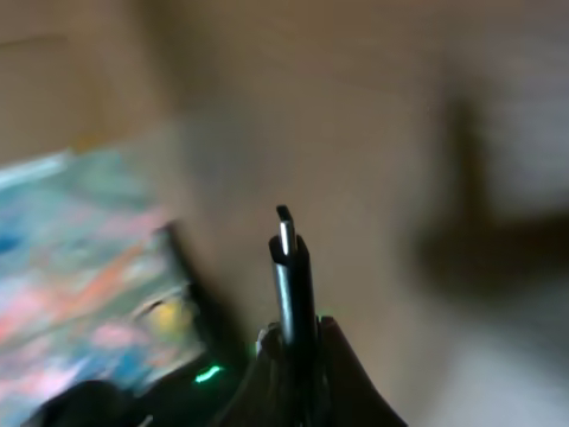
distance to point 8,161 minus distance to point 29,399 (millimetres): -378
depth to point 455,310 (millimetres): 84
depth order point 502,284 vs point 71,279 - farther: point 71,279
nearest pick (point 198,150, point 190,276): point 198,150
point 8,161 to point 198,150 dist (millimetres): 645
